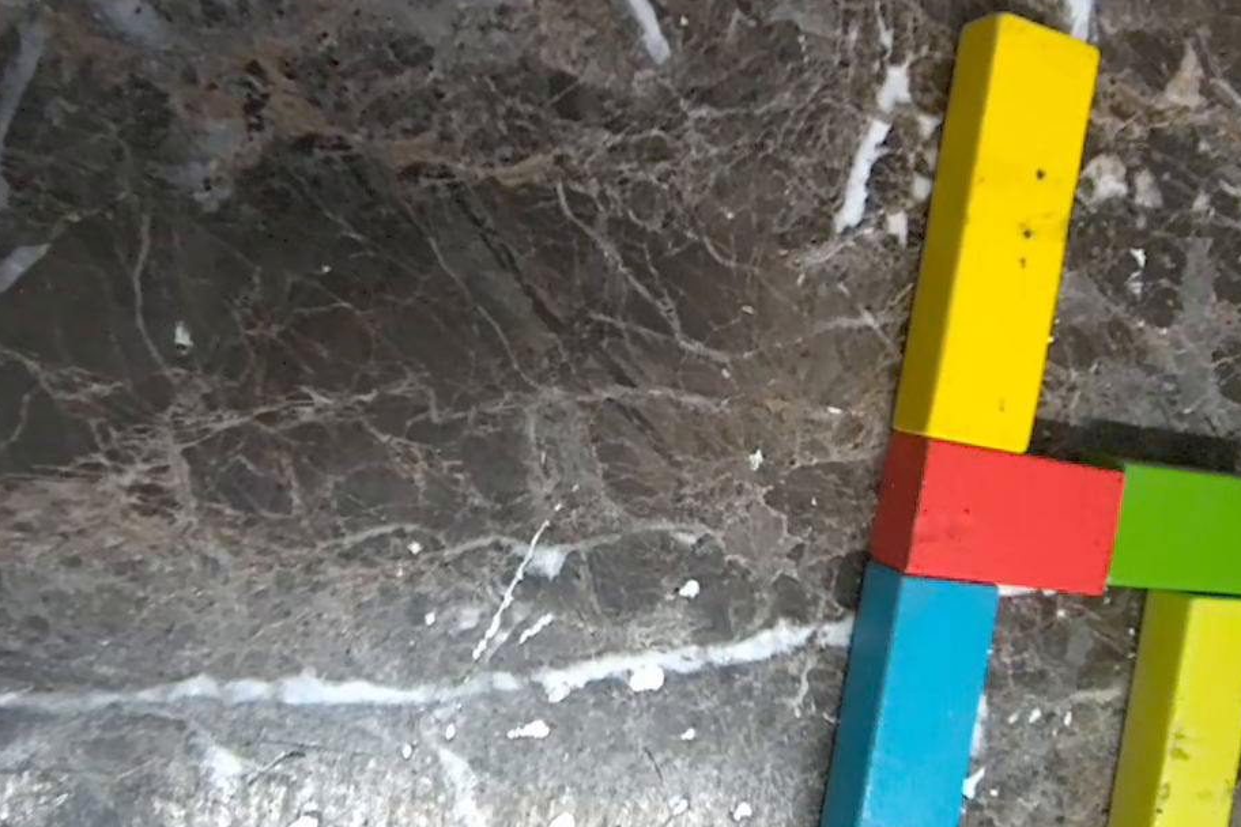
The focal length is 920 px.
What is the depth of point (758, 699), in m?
0.214
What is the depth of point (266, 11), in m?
0.165
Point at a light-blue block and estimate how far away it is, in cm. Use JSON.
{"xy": [912, 676], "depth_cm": 21.0}
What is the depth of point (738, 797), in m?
0.215
